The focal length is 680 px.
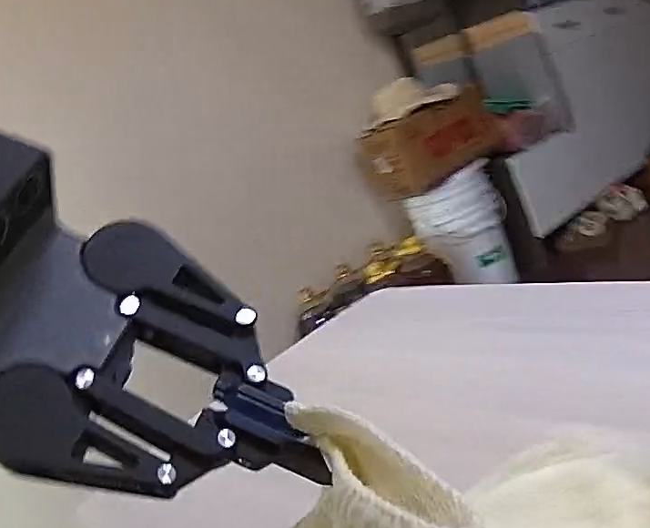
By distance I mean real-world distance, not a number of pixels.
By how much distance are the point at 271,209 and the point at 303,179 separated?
15.5cm

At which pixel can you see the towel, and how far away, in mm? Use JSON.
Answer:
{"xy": [580, 512], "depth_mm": 241}

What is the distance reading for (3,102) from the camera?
67.41 inches

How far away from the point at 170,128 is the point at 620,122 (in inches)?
69.65

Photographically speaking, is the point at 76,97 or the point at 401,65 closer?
the point at 76,97

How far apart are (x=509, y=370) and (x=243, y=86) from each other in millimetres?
1836

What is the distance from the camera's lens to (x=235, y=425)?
0.807 feet

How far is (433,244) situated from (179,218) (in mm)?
816

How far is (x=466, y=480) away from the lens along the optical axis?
1.079 ft

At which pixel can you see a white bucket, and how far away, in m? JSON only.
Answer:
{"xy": [465, 227], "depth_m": 2.161}

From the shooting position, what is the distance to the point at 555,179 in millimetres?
2354

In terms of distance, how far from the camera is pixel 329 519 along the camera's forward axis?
211 millimetres

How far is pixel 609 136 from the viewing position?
2.54 m

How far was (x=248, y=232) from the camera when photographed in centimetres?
208.3

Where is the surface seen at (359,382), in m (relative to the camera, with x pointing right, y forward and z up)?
(0.026, 0.513, -0.090)

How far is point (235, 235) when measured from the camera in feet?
6.76

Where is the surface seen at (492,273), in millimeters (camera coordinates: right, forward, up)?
(550, 2211, -25)

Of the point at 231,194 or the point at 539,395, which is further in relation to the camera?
the point at 231,194

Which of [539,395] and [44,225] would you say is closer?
[44,225]
